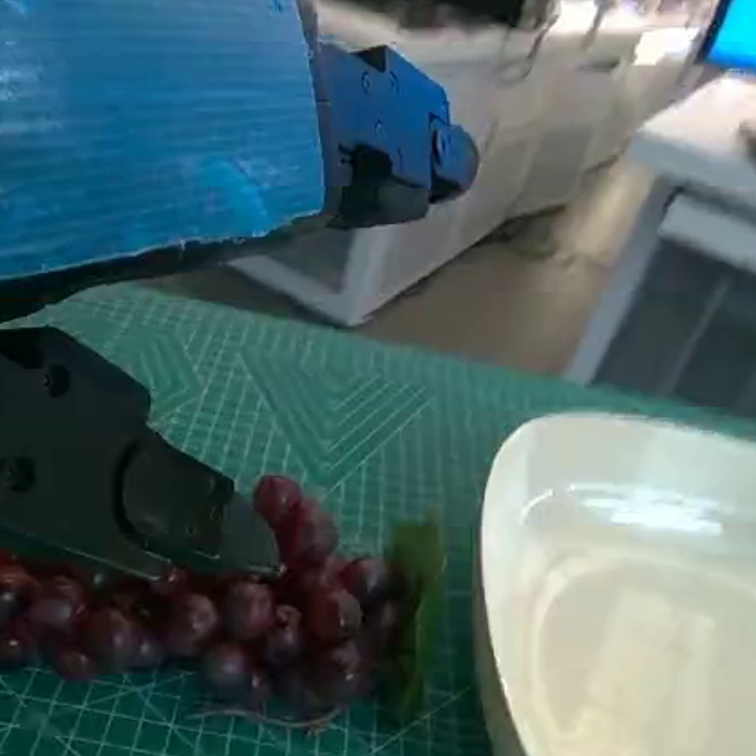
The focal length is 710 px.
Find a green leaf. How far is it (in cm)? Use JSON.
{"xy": [416, 554], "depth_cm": 26.1}
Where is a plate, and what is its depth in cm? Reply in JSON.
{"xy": [697, 595], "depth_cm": 32.4}
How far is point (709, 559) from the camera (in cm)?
34.1
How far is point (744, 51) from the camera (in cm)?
105.6
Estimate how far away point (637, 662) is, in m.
0.286
